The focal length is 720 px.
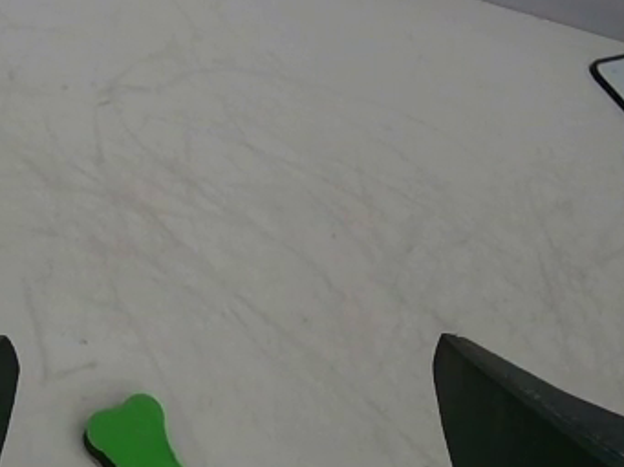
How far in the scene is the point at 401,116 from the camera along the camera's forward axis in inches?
23.93

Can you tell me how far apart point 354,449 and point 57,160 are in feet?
0.84

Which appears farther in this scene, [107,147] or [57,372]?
[107,147]

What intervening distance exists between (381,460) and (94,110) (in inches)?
11.57

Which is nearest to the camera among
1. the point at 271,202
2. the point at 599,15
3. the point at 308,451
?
the point at 308,451

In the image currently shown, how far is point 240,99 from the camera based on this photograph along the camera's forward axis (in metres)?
0.55

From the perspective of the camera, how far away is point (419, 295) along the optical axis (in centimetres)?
50.0

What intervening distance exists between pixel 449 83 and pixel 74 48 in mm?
329

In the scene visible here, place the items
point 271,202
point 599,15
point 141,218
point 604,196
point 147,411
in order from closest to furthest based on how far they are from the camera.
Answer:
point 147,411 < point 141,218 < point 271,202 < point 604,196 < point 599,15

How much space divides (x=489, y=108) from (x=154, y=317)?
0.39 m

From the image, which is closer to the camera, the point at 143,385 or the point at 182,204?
the point at 143,385

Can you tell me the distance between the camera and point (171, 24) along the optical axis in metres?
0.57

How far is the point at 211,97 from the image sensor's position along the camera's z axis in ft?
1.75

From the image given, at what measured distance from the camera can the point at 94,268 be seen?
411 millimetres

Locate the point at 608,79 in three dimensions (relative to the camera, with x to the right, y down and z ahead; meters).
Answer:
(0.294, -0.154, 0.771)

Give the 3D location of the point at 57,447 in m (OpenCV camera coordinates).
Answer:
(-0.129, 0.108, 0.342)

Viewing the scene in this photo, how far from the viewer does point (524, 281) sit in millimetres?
548

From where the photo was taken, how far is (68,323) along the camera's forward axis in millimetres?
384

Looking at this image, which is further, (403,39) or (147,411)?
(403,39)

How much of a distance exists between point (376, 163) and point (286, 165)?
0.254 feet

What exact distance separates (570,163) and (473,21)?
183 mm

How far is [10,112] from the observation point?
0.45 meters

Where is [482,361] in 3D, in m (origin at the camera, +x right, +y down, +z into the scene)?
(0.029, 0.023, 0.130)
